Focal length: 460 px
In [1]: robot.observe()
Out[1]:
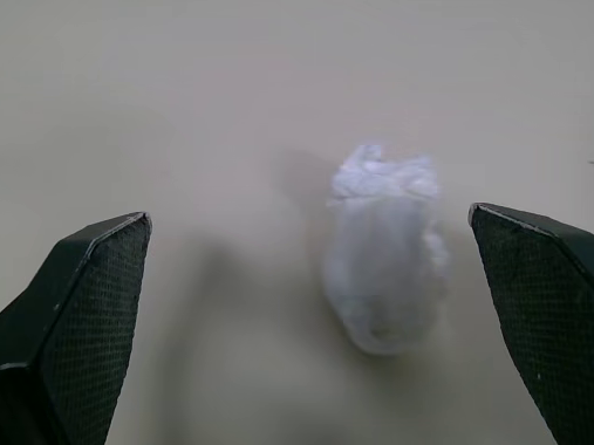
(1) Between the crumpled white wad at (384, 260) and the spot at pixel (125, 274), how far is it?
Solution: 0.062m
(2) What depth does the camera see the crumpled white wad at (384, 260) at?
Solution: 0.115m
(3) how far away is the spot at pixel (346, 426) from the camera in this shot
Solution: 0.100m
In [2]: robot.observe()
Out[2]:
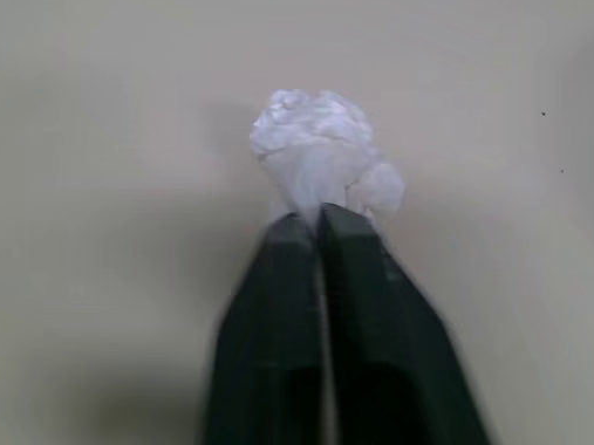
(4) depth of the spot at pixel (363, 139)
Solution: 0.110m
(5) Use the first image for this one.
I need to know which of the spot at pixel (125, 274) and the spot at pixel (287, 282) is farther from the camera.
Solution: The spot at pixel (287, 282)
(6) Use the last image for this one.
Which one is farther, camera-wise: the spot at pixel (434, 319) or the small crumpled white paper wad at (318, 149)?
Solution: The small crumpled white paper wad at (318, 149)
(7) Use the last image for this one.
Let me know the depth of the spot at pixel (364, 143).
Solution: 0.111m
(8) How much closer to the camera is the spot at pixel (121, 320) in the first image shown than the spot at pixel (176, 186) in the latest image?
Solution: 0.042m
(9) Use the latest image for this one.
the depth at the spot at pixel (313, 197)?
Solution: 0.098m
